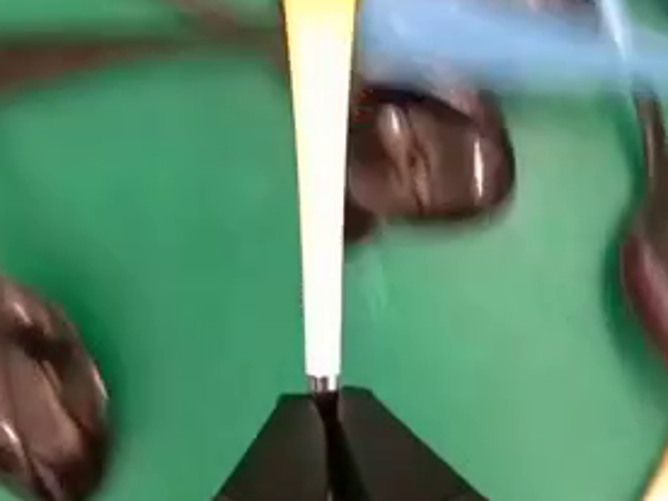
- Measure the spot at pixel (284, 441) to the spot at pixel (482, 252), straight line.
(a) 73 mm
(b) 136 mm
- (b) 136 mm
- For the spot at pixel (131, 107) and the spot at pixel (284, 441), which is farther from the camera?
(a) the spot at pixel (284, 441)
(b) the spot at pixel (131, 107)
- (b) the spot at pixel (131, 107)
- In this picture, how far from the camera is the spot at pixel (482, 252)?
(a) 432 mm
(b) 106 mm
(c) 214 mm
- (c) 214 mm
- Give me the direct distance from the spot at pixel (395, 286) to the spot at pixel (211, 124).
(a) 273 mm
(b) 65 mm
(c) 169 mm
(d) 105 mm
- (b) 65 mm
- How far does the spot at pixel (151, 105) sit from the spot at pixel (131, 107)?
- 5 mm
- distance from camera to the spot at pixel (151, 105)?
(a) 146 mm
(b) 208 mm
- (b) 208 mm
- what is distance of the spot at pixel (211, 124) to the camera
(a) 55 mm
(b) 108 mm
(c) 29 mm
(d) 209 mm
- (d) 209 mm
